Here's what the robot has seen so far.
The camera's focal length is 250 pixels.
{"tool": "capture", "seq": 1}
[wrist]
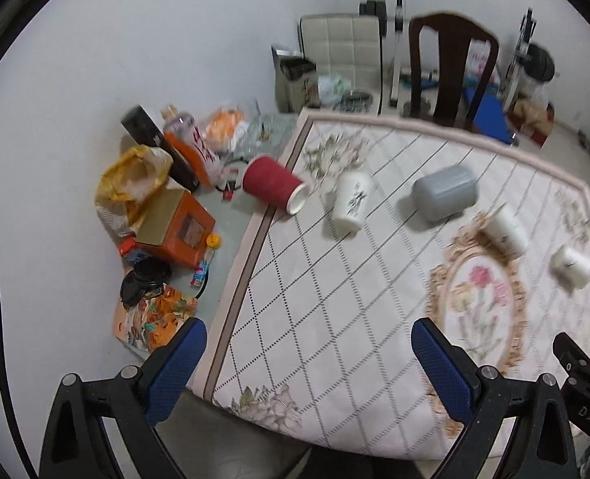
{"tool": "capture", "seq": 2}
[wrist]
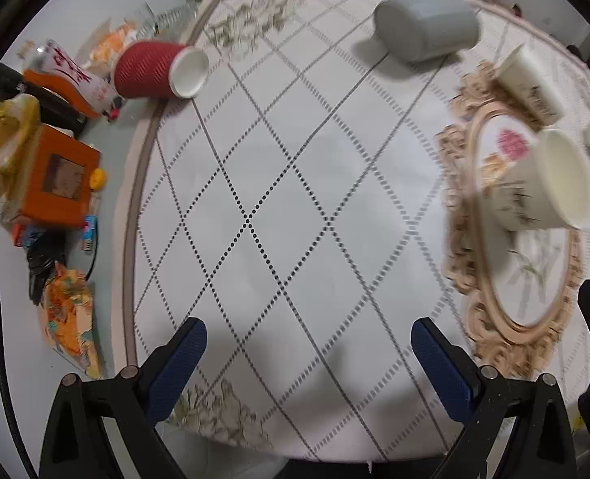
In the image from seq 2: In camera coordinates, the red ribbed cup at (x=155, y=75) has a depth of 8.5 in.
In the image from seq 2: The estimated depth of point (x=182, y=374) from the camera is 3.2 in.
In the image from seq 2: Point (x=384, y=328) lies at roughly 7.6 in from the camera.
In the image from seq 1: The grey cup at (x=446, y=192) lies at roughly 13.7 in from the camera.
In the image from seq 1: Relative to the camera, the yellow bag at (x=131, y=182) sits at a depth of 15.7 in.
